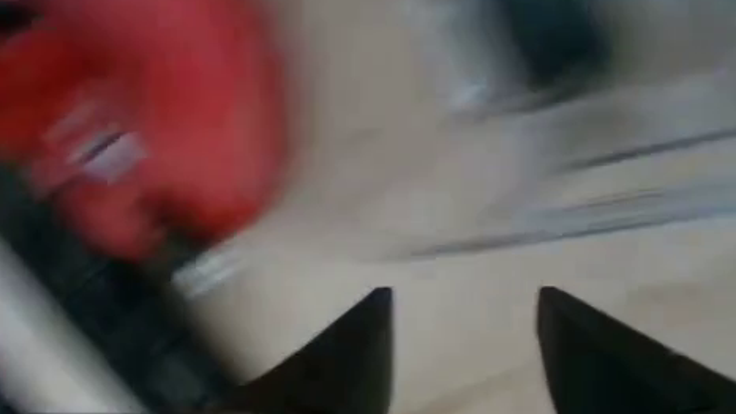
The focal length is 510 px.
which of the spot at (444, 78) and the spot at (171, 161) does the camera see from farther away
a. the spot at (171, 161) b. the spot at (444, 78)
a. the spot at (171, 161)
From the camera, how far is the spot at (450, 203)?
a. 36.7 centimetres b. 21.7 centimetres
b. 21.7 centimetres
What's the range from the camera to the spot at (127, 48)?
a. 21.5 centimetres b. 11.1 centimetres c. 41.4 centimetres
a. 21.5 centimetres
Which is farther out, the spot at (345, 261) or the spot at (441, 114)?
a. the spot at (441, 114) b. the spot at (345, 261)
b. the spot at (345, 261)
